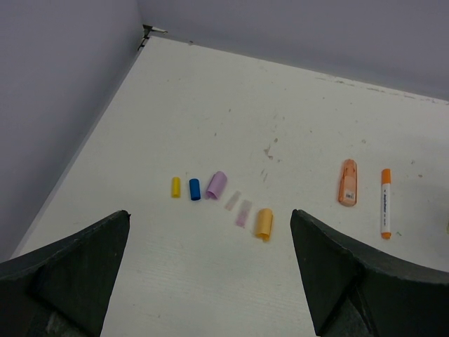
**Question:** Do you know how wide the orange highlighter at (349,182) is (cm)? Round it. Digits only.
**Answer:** 3

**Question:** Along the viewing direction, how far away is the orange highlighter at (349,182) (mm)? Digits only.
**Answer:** 435

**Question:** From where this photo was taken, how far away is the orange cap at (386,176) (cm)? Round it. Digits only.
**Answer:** 45

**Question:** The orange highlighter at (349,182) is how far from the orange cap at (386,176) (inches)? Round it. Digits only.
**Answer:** 3

